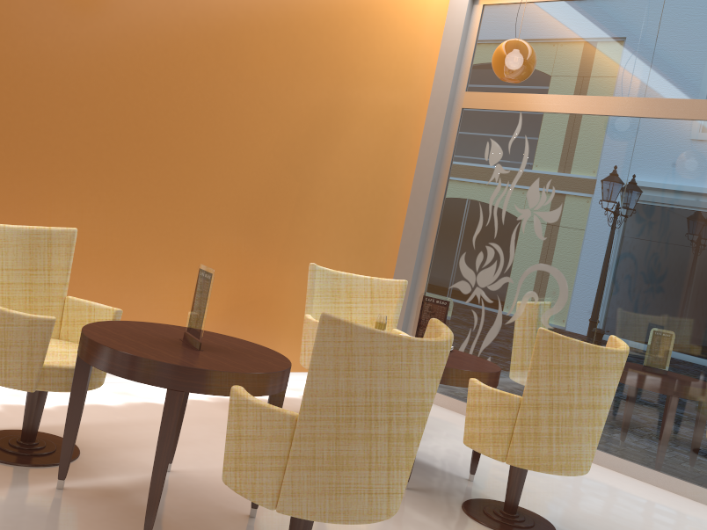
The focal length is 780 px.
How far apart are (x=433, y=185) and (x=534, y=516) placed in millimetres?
3286

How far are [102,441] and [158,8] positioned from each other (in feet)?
8.44

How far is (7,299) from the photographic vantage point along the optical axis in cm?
369

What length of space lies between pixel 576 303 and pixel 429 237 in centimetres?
144

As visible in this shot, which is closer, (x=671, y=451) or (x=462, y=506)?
(x=462, y=506)

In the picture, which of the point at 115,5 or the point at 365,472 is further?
the point at 115,5

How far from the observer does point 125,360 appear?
2.84 m

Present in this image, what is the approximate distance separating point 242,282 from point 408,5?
2.71 metres

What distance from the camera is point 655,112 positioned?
5.60 m

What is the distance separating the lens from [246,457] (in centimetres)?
257

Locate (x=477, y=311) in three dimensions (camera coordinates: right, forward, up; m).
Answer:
(1.00, 6.40, -0.38)

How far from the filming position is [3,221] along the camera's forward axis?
13.8ft

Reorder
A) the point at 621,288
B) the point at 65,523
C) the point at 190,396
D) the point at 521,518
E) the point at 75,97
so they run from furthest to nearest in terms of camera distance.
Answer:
1. the point at 621,288
2. the point at 190,396
3. the point at 75,97
4. the point at 521,518
5. the point at 65,523

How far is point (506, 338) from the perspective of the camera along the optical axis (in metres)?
6.21

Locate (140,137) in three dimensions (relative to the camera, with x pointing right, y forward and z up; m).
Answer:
(-1.31, 4.74, 0.79)

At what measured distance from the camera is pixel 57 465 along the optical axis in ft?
11.3

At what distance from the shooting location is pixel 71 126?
4399 millimetres

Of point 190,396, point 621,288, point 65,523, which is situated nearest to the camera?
point 65,523

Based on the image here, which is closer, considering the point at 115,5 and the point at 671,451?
the point at 115,5

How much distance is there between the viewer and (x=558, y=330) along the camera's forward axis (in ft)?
19.5

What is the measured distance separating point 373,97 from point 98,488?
13.0 feet

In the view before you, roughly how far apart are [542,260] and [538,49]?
171 cm

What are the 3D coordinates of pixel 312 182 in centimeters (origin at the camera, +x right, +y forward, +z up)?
(-31, 592, 63)
